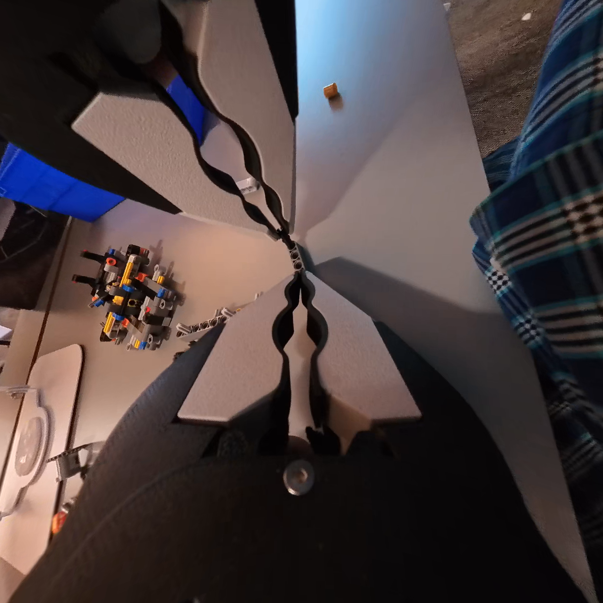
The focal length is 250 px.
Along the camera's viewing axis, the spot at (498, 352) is 10.4 cm out.
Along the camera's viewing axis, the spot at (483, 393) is 10.4 cm out.
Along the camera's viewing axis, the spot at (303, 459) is 5.2 cm out.
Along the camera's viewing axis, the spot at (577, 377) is 6.3 cm out.
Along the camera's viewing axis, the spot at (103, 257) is 32.0 cm out.
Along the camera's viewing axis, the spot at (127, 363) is 25.0 cm out.
